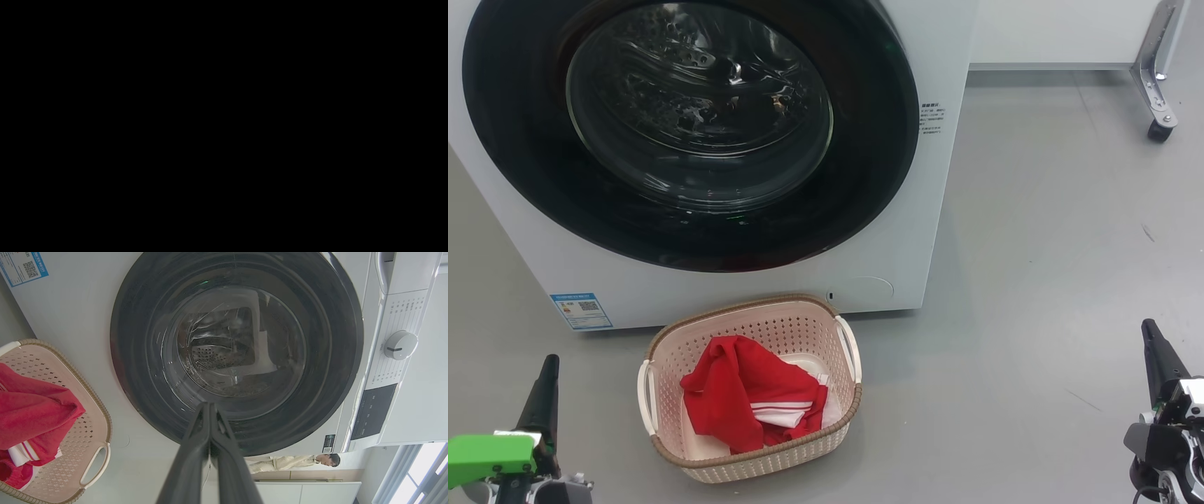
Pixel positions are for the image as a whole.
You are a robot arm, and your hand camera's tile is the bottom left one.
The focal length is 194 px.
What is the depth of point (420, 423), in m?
0.45
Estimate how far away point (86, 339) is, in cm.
37.3
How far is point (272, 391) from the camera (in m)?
0.43
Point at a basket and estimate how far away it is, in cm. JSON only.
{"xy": [95, 411], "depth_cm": 43.4}
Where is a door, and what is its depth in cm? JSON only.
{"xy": [137, 355], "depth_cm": 37.2}
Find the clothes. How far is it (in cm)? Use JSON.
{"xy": [13, 407], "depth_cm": 29.6}
